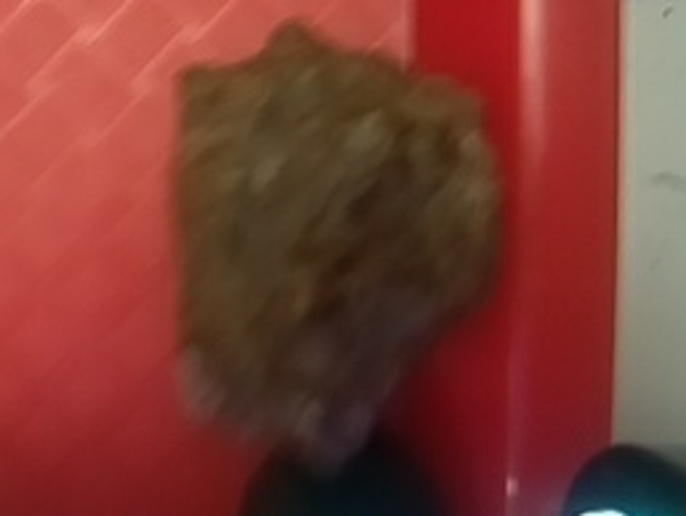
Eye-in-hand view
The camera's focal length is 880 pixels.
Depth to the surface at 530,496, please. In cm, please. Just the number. 9.3
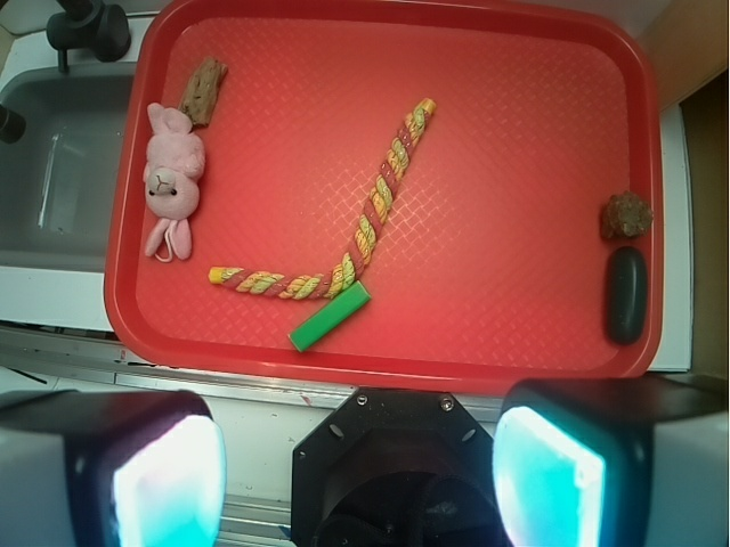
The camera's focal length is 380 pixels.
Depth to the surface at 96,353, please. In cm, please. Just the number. 31.5
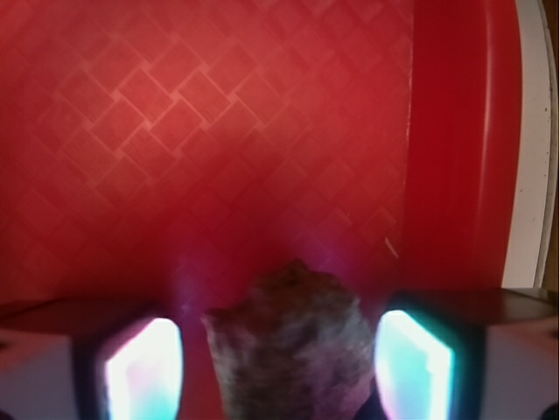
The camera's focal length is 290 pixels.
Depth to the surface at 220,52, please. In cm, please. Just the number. 6.9
